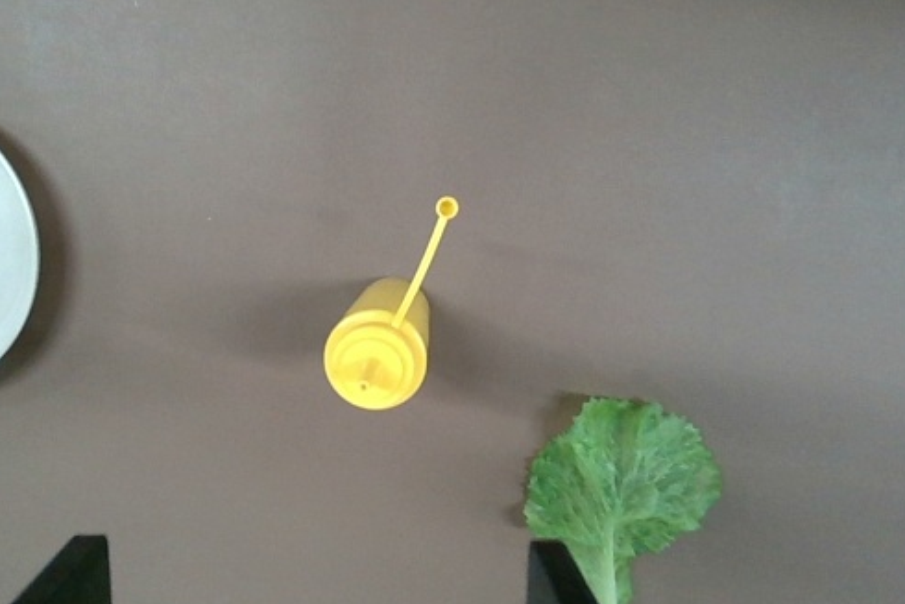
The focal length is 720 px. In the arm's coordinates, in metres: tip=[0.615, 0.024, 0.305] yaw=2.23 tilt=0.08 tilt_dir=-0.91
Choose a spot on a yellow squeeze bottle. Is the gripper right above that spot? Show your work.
Yellow squeeze bottle: at (377, 350)
Going straight down, the gripper lands at: (372, 391)
Gap right in the image ~ 0.003 m
Gap up in the image ~ 0.018 m
Image right, in the arm's axes = (cos(yaw), sin(yaw)) = (cos(2.23), sin(2.23)) = (-0.612, 0.790)
Image up, in the arm's axes = (-sin(yaw), cos(yaw)) = (-0.790, -0.612)
Move = gap right * image right + gap up * image up = 0.003 * (-0.612, 0.790) + 0.018 * (-0.790, -0.612) = (-0.016, -0.009) m
New position = tip + move = (0.615, 0.024) + (-0.016, -0.009) = (0.599, 0.015) m
Distance to move = sqrt((-0.016)**2 + (-0.009)**2) = 0.018 m
Lined up (within 0.02 m)? 0.018 < 0.02, so yes
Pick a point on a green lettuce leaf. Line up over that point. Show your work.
Green lettuce leaf: at (628, 479)
Going straight down, the gripper lands at: (372, 391)
Gap right in the image ~ 0.152 m
Gap up in the image ~ -0.091 m
Image right, in the arm's axes = (cos(yaw), sin(yaw)) = (cos(2.23), sin(2.23)) = (-0.612, 0.790)
Image up, in the arm's axes = (-sin(yaw), cos(yaw)) = (-0.790, -0.612)
Move = gap right * image right + gap up * image up = 0.152 * (-0.612, 0.790) + (-0.091) * (-0.790, -0.612) = (-0.021, 0.176) m
New position = tip + move = (0.615, 0.024) + (-0.021, 0.176) = (0.594, 0.200) m
Distance to move = sqrt((-0.021)**2 + 0.176**2) = 0.177 m
Lined up already (within 0.02 m)? 0.177 >= 0.02, so no
